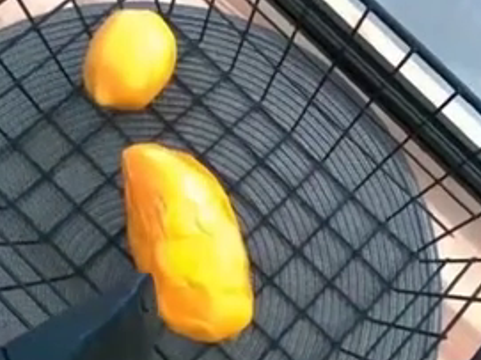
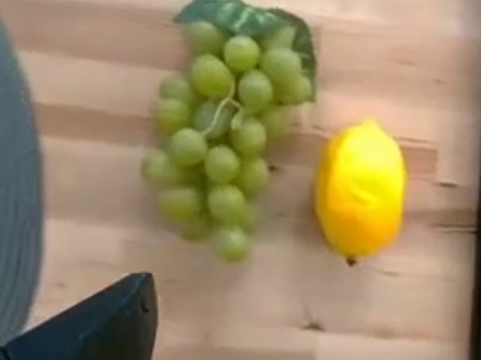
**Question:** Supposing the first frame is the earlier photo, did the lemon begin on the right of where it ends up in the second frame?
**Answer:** no

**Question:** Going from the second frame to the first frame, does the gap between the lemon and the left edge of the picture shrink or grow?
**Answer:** shrink

